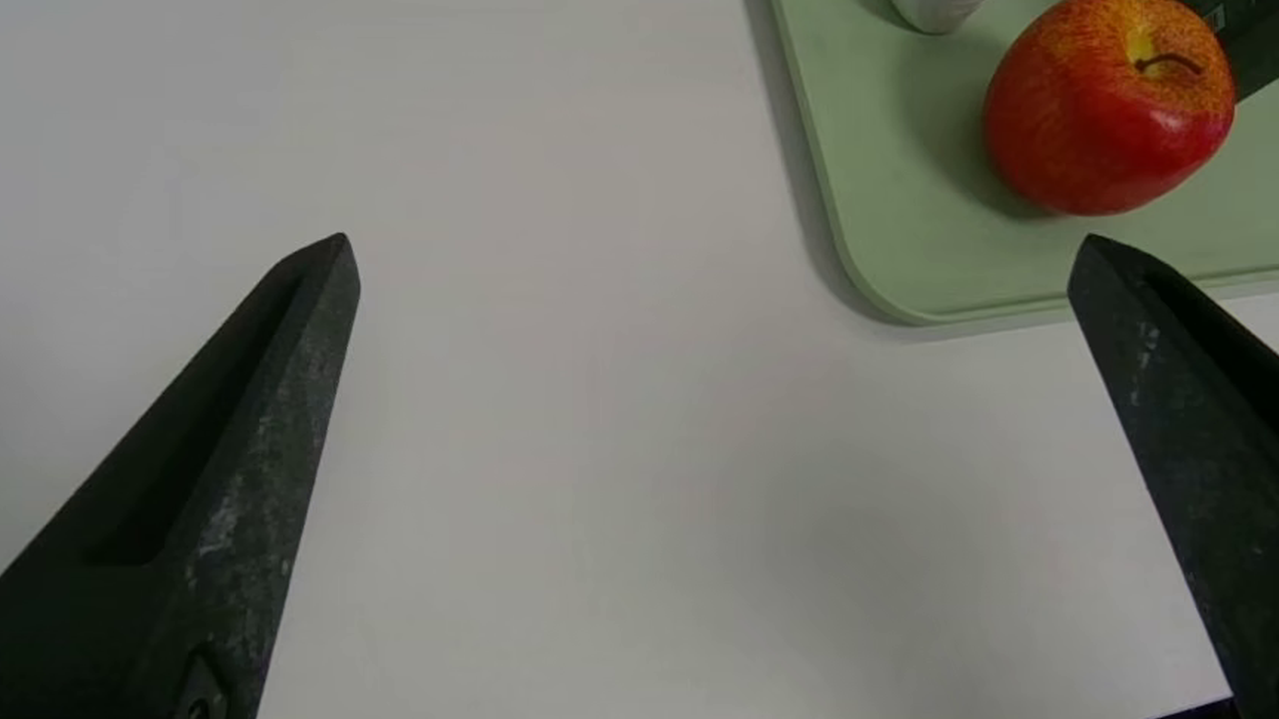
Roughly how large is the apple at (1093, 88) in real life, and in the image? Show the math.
Real size ≈ 7.3 cm
Edges: (1036, 21), (1176, 184)
Size in pixels = √((1176 - 1036)² + (184 - 21)²) = 215 px
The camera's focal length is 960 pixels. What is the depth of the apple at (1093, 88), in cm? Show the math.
Distance from the camera = focal length × real size / size in pixels = 960 × 7.3 / 215 = 32.6 cm
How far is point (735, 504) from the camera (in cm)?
31.1
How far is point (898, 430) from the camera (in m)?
0.33
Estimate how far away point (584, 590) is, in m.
0.29
